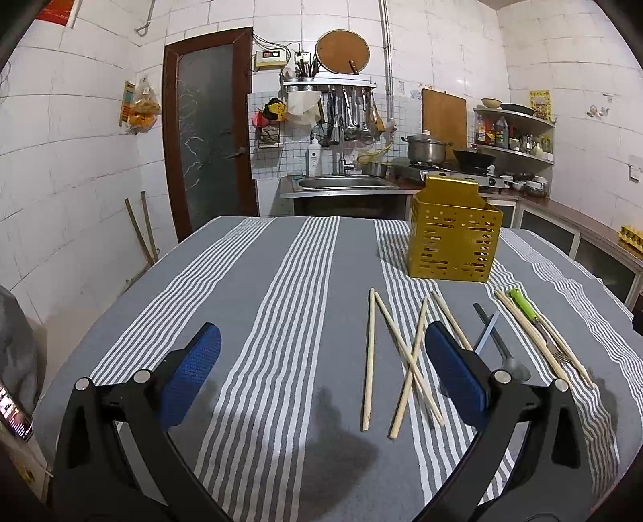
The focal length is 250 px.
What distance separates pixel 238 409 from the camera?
186mm

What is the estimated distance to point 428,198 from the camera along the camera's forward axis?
1.340 feet

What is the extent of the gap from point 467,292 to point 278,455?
345 mm

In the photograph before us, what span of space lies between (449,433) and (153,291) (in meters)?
0.45

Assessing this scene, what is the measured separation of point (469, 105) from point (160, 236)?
105.33 inches

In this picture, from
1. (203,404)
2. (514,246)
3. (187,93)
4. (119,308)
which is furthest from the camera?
(187,93)

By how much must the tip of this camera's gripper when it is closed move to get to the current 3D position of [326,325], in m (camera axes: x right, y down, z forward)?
(0.007, 0.050, 0.164)

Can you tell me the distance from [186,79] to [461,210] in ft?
5.95

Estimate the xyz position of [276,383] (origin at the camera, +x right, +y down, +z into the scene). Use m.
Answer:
(-0.043, 0.124, 0.216)

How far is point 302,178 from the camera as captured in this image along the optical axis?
4.692 ft

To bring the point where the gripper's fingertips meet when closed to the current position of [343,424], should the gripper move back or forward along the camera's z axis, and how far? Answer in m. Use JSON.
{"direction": "forward", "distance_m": 0.045}

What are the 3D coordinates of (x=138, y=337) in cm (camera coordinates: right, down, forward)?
(-24.2, 10.8, 25.1)

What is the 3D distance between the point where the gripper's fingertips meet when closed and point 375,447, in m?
0.13

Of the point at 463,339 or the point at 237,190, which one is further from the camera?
the point at 237,190

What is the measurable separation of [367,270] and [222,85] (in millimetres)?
1600

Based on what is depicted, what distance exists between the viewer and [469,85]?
1404 mm

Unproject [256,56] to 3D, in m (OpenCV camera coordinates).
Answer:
(-0.413, -1.280, 1.161)

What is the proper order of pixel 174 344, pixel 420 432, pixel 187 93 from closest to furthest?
pixel 420 432 → pixel 174 344 → pixel 187 93

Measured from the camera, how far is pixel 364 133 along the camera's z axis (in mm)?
1432

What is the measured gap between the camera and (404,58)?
1.29 metres

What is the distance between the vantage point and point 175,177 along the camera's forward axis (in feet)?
4.79

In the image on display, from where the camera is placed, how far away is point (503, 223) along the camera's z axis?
130.5cm

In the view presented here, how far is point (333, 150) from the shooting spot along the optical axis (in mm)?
1509

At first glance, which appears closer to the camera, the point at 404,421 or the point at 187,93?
the point at 404,421

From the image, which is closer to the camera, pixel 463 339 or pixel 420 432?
pixel 420 432

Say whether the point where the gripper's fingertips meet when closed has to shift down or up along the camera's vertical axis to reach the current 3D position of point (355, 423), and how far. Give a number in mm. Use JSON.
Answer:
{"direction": "down", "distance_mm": 108}

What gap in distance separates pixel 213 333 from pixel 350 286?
28.5 centimetres
